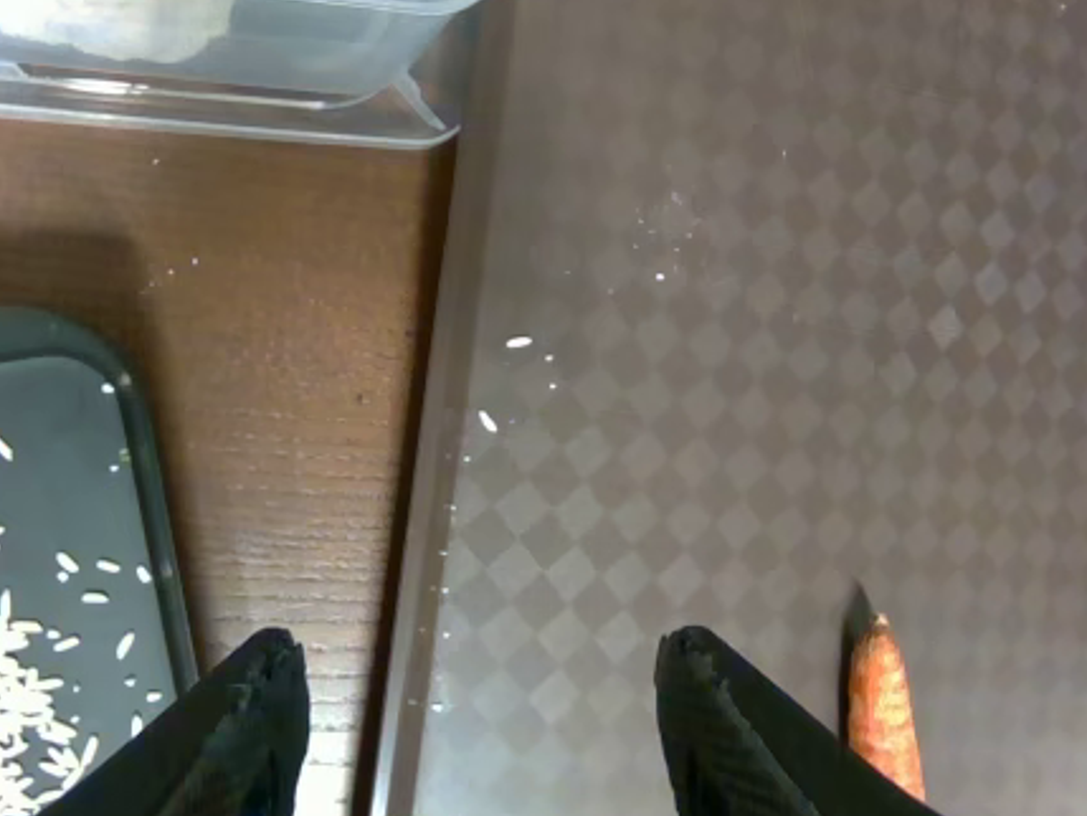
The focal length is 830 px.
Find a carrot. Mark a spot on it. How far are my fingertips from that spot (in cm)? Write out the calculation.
Where the fingertips would meet: at (466, 671), depth ≈ 9.5 cm
Carrot: at (883, 736), depth ≈ 24.6 cm
Ahead = object depth - fingertip depth = 24.6 - 9.5 = 15.1 cm
Right of the fingertips ≈ 12.4 cm
Down from the fingertips ≈ 7.4 cm
Total distance = √(ahead² + right² + down²) = √(15.1² + 12.4² + 7.4²) = 20.9 cm
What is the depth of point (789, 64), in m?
0.26
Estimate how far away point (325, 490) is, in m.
0.22
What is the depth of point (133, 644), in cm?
20.0
